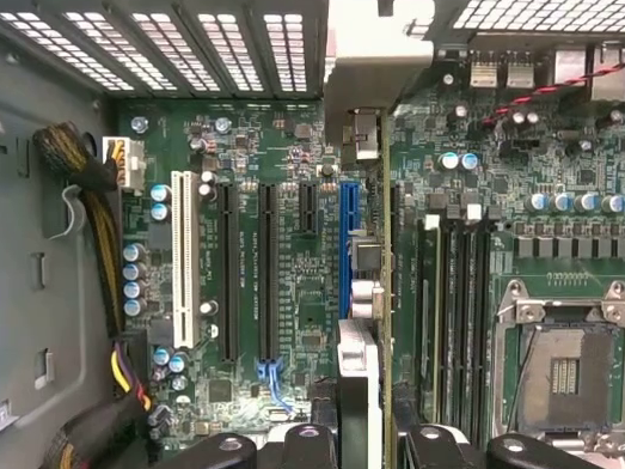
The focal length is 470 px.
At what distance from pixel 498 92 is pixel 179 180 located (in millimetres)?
164

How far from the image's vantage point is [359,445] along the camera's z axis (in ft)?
0.410

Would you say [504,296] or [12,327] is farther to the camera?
[504,296]

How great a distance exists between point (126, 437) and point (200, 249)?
0.094 m

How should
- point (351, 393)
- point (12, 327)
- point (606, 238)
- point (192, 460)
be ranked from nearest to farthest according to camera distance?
point (192, 460), point (351, 393), point (12, 327), point (606, 238)

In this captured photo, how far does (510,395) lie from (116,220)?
0.223 metres

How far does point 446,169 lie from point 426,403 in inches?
4.78

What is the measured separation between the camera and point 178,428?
0.802 ft

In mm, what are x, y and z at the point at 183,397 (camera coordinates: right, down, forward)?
(-67, 85, 244)

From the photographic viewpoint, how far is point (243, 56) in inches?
7.17

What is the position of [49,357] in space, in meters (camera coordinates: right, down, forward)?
(-0.105, 0.049, 0.188)

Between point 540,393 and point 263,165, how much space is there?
0.188 m

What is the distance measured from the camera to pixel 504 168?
240 mm

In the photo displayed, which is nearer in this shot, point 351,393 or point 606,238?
point 351,393

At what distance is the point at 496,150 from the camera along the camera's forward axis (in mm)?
240

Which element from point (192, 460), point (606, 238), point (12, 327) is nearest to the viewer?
point (192, 460)

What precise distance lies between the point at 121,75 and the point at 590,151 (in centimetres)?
23.0

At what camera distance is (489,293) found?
0.240m

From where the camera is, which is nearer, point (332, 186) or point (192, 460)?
point (192, 460)

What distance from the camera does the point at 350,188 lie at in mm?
235

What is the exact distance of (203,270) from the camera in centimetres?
24.3

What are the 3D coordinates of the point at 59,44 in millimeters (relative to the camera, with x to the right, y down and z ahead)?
(-89, -67, 171)

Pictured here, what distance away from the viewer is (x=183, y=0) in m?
0.137
